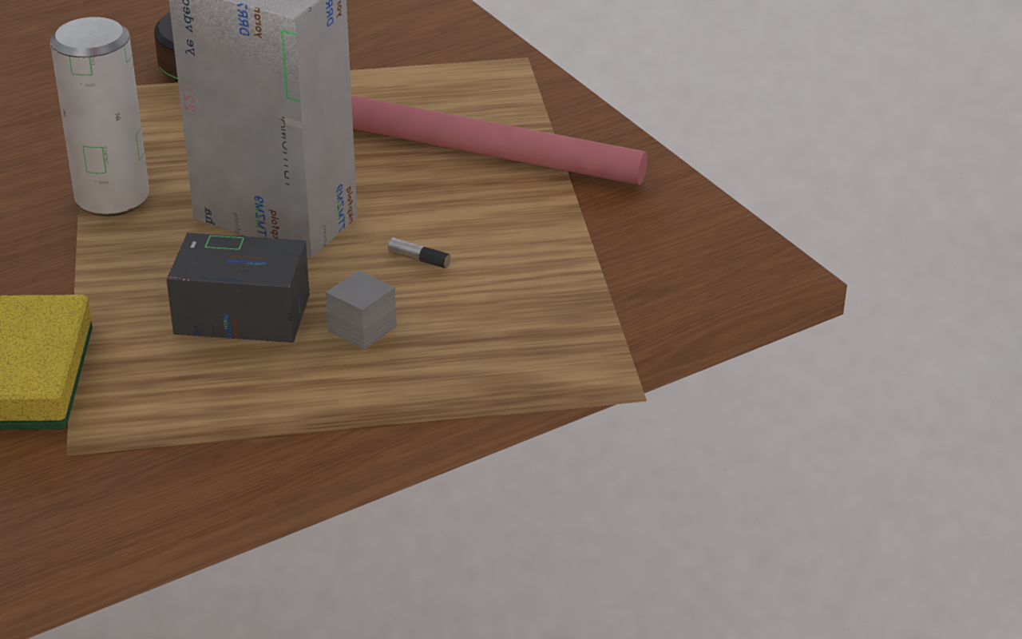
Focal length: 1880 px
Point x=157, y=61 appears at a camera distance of 150 cm.
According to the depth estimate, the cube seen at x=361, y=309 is 119 cm from the camera.
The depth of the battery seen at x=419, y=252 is 128 cm.
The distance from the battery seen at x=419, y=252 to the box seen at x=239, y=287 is 15 cm.
